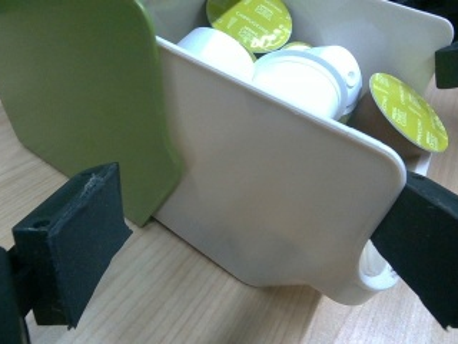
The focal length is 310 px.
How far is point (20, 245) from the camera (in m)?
0.066
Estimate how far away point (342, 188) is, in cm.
7.9
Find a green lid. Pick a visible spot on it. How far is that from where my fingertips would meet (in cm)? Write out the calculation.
Where the fingertips would meet: pixel (244, 192), depth ≈ 11.4 cm
Green lid: pixel (254, 20), depth ≈ 18.6 cm
Ahead = object depth − fingertip depth = 18.6 − 11.4 = 7.2 cm
Right of the fingertips ≈ 1.2 cm
Down from the fingertips ≈ -9.8 cm
Total distance = √(ahead² + right² + down²) = √(7.2² + 1.2² + (-9.8)²) = 12.2 cm
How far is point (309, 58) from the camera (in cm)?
16.8
